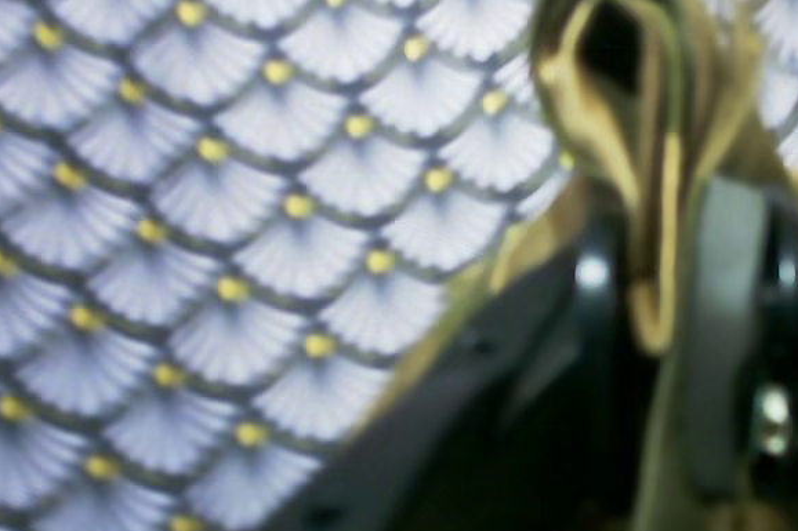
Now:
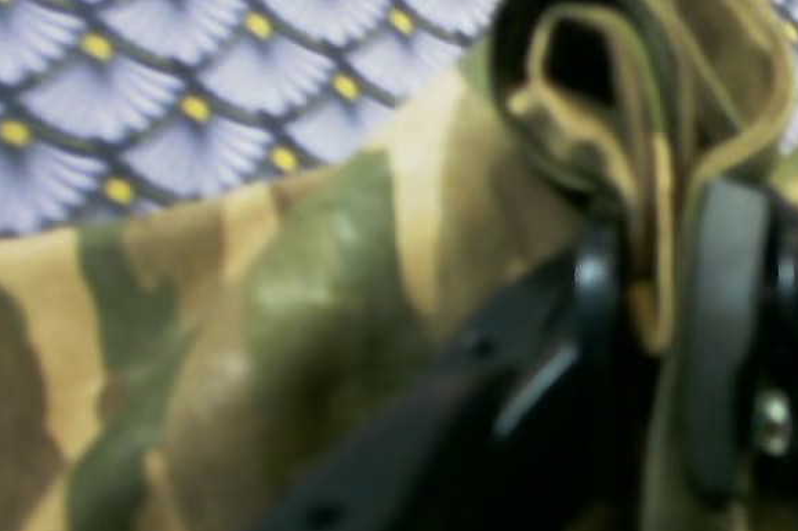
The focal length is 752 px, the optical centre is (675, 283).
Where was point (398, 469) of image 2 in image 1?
on the gripper
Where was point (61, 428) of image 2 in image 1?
out of view
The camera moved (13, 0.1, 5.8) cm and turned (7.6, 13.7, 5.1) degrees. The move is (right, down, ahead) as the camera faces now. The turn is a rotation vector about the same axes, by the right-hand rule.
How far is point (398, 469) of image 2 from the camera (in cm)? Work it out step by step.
Same point in image 1: it moves with the camera, so can't triangulate
Depth ≈ 6.9 cm
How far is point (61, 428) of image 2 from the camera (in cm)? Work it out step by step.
Same point in image 1: out of view, so can't triangulate
Depth ≈ 17.0 cm
